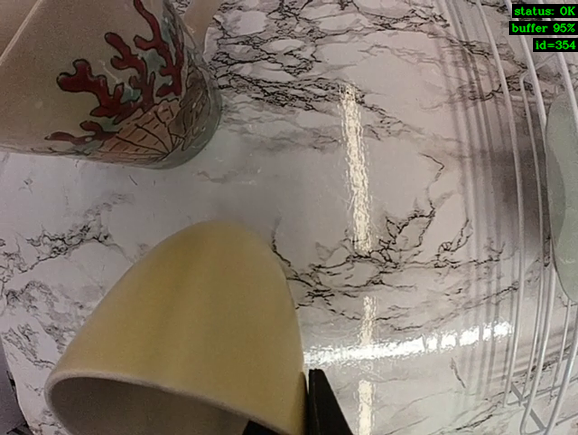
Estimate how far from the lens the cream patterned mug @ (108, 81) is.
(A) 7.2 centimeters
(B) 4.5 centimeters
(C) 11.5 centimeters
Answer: (A)
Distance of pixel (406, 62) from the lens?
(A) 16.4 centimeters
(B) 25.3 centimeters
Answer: (A)
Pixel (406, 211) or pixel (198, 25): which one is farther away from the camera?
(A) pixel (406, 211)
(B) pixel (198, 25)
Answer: (A)
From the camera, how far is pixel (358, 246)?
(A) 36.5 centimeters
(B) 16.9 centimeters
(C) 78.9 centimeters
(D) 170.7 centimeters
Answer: (B)
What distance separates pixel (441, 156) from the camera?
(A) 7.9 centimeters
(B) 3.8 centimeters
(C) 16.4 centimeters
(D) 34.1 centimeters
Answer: (C)
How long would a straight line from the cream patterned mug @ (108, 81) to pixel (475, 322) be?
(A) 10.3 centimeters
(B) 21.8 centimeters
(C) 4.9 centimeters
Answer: (B)
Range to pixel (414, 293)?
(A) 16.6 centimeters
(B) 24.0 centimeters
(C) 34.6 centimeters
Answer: (A)
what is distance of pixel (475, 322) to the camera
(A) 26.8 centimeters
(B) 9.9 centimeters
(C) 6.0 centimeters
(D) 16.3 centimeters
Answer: (D)
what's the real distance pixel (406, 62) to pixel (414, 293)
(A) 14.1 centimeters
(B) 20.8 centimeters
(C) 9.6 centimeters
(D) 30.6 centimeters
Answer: (A)
